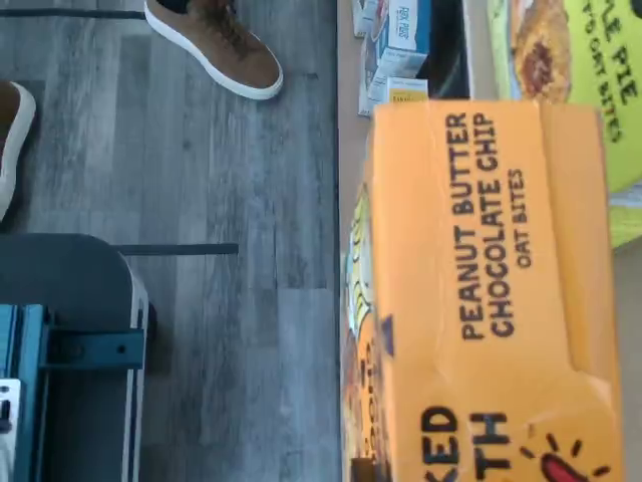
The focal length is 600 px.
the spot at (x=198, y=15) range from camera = 107.8 cm
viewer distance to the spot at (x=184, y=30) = 109.3 cm
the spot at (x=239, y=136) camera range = 111.5 cm
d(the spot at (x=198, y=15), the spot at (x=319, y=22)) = 24.8 cm
